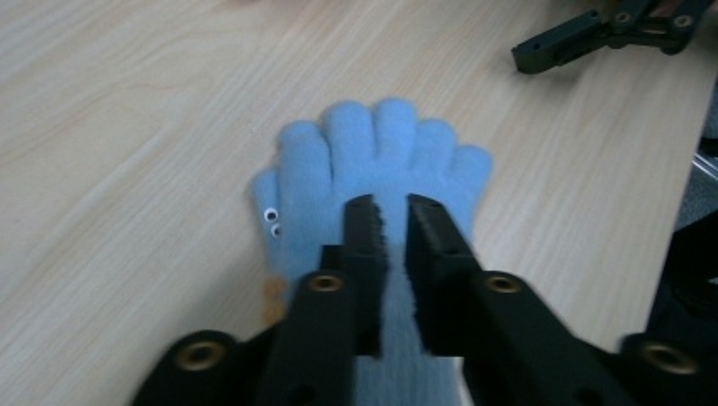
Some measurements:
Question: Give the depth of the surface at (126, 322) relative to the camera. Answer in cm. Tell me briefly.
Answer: The depth is 13.3 cm.

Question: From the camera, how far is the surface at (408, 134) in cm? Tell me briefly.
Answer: Close to 17.0 cm.

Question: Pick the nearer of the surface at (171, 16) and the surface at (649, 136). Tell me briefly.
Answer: The surface at (171, 16), by the look of it.

